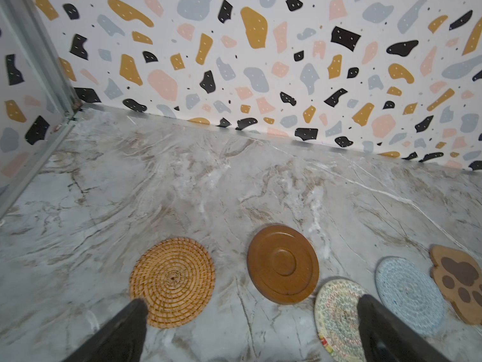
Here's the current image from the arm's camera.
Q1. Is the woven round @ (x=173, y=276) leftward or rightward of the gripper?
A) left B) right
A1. A)

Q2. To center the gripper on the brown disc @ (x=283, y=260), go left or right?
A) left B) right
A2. B)

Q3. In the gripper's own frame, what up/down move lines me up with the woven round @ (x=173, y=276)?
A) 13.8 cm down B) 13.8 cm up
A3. A)

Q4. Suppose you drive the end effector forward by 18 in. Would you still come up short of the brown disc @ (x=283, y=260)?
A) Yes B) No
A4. B)

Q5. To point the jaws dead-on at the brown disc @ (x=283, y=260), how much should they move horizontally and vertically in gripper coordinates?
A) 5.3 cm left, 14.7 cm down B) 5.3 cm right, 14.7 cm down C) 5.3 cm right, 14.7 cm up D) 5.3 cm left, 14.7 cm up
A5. B)

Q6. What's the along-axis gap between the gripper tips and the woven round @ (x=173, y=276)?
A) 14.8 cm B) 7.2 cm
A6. A)

